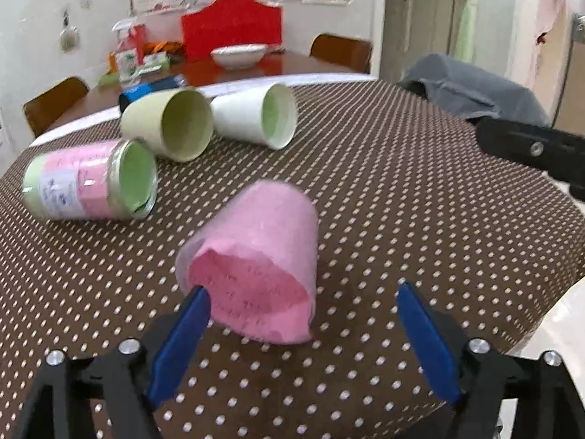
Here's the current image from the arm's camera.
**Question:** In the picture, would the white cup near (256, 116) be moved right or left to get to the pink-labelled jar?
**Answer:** Left

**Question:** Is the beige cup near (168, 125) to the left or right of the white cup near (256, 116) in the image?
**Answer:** Left

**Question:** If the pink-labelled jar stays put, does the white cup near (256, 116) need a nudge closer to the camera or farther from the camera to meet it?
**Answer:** Closer

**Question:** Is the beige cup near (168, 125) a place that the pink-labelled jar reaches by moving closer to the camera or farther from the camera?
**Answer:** Farther

